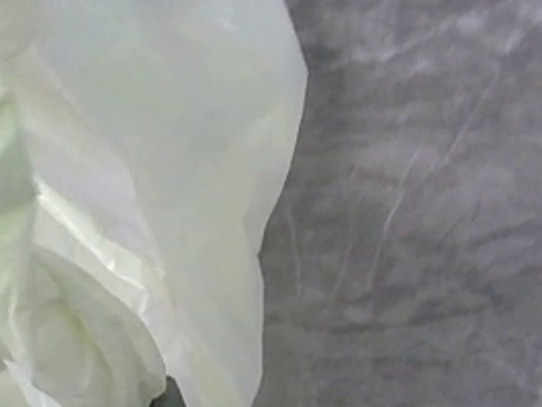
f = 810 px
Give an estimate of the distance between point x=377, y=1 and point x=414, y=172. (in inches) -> 2.3 inches
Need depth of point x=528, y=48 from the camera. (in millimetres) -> 276 millimetres
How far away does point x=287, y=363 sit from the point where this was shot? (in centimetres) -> 27.7 centimetres
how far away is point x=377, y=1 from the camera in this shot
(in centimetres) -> 28.3 centimetres
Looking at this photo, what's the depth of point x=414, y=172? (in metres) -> 0.277 metres
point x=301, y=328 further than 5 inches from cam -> Yes
